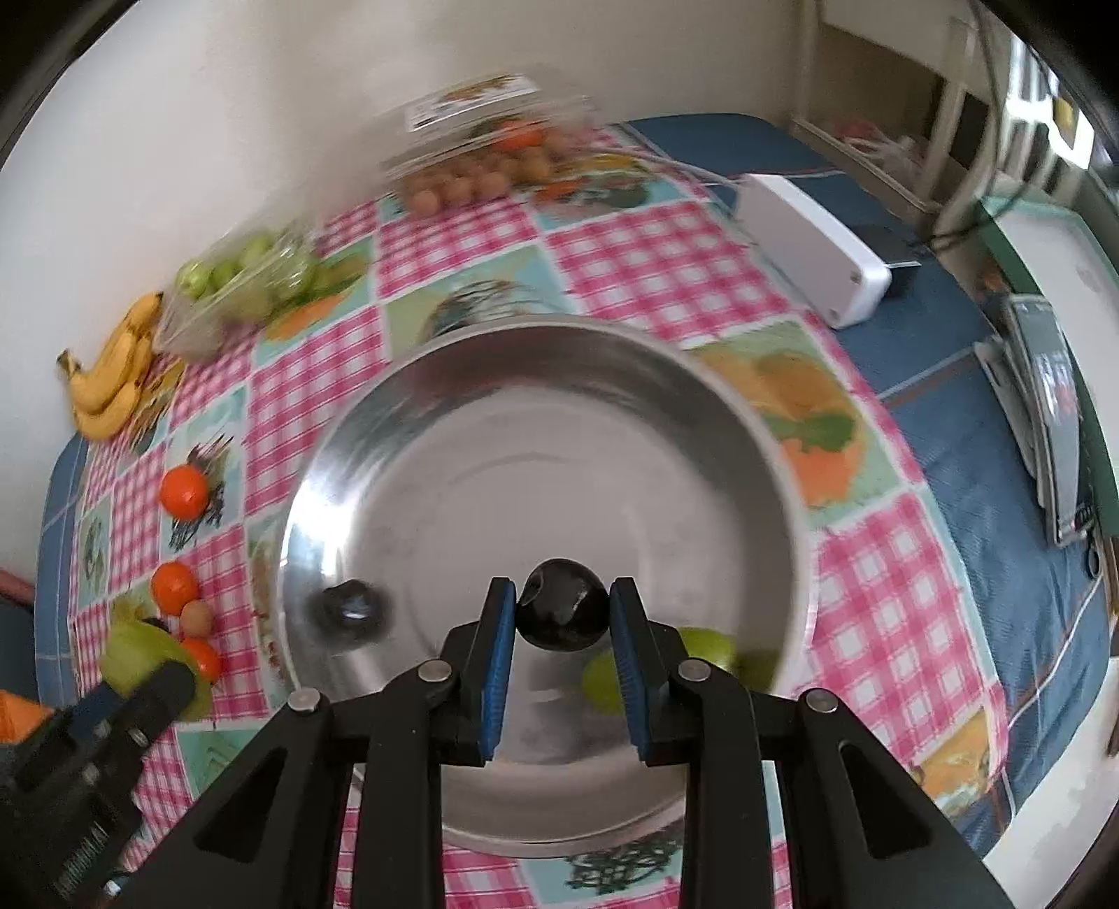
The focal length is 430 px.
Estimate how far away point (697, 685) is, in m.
0.072
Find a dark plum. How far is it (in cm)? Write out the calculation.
Location: (563, 605)
Opposite edges: (554, 651), (574, 561)
Span in pixels = √((574 − 554)² + (651 − 561)²) = 92 px
Real span ≈ 2.6 cm
Distance = focal length × real span ÷ span in pixels = 430 × 2.6 ÷ 92 = 12.2 cm
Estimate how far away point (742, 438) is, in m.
0.162
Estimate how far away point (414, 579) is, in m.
0.191
